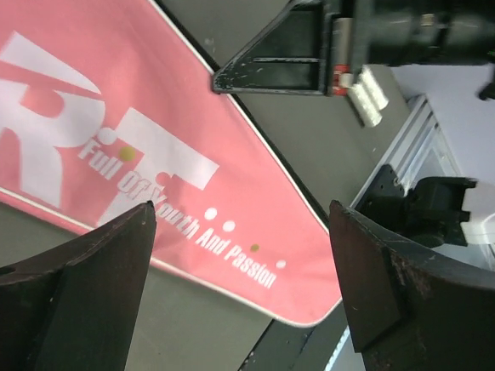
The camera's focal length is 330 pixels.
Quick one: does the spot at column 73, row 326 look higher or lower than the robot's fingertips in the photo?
Lower.

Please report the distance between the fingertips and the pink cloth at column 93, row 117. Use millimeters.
157 millimetres.

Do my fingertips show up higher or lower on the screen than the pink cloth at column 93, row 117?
Lower.

